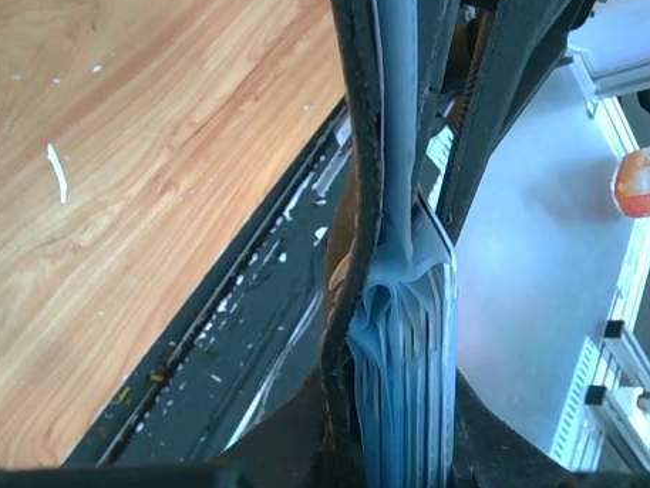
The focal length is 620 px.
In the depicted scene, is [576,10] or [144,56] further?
[144,56]

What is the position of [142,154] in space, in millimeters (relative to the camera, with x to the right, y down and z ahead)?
(-116, -57, 418)

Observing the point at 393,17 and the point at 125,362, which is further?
the point at 125,362

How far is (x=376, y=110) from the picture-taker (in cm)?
7.4

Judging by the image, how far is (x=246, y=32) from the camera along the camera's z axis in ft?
1.58

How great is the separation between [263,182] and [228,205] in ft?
0.12

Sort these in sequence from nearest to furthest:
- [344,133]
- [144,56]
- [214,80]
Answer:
[144,56] → [214,80] → [344,133]

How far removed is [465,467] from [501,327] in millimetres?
620

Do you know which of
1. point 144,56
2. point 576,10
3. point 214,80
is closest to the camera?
point 576,10

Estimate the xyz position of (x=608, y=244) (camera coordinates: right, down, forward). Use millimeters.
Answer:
(416, -1, 862)

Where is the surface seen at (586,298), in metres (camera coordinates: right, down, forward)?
(0.358, 0.073, 0.802)

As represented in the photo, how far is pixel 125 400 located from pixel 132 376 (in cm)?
1.5

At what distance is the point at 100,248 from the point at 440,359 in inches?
13.71

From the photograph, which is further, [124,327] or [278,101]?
[278,101]

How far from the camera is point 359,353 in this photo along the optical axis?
0.08 metres

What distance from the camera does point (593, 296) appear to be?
820 millimetres

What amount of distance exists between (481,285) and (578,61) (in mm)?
406

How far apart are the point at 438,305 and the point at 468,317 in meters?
0.57

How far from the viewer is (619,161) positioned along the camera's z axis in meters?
0.91

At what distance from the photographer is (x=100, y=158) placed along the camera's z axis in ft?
1.31

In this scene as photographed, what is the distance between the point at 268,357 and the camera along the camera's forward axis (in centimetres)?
46.3

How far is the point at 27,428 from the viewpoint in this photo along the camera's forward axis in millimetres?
358

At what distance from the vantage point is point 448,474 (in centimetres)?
7.7
